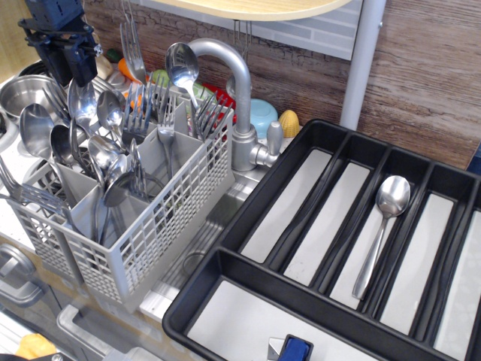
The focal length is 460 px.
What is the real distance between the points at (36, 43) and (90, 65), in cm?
5.8
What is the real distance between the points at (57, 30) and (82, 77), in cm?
5.3
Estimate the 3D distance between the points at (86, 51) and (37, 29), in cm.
5.7
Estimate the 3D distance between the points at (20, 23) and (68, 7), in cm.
6.3
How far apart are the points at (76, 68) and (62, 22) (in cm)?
4.7
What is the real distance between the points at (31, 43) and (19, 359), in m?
0.374
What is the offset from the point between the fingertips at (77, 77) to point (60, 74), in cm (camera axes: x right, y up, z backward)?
-1.8, 0.4, 0.1
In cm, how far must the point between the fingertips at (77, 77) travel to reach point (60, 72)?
1.9
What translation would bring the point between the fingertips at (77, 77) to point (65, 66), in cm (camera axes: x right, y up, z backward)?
-1.4, 1.3, -0.2
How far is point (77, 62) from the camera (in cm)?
47.8
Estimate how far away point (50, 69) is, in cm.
50.9
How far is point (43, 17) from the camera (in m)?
0.459
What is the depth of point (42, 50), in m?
0.490
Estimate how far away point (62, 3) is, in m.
0.463
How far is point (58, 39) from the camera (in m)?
0.492
